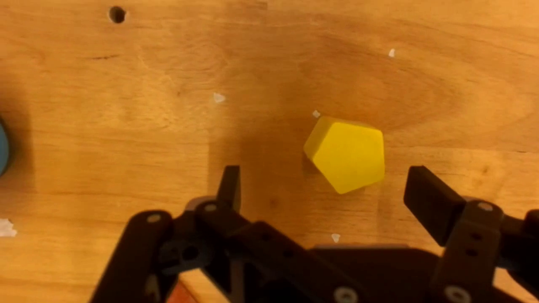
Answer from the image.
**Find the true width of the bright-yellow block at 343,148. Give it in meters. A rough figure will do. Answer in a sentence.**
The breadth of the bright-yellow block at 343,148 is about 0.04m.

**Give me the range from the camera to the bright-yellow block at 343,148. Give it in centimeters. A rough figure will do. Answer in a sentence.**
The estimated depth of the bright-yellow block at 343,148 from the camera is 16cm.

